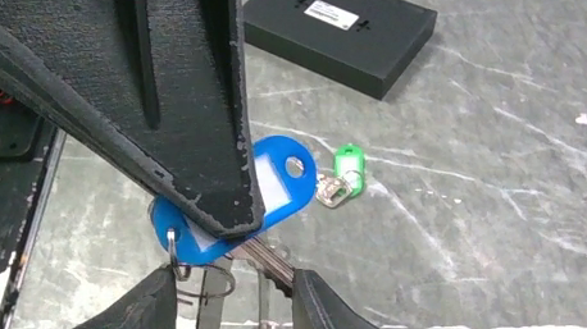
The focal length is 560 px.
Would the green-tagged key at (349, 161) need to move right or left in this photo to end up aligned with the gripper?
left
which direction in depth does the blue-tagged key at (285, 168) travel to get to the green-tagged key at (349, 161): farther from the camera or closer to it?
farther
Judging by the photo, are the gripper fingertips left of the blue-tagged key at (285, 168) or right of it?
left
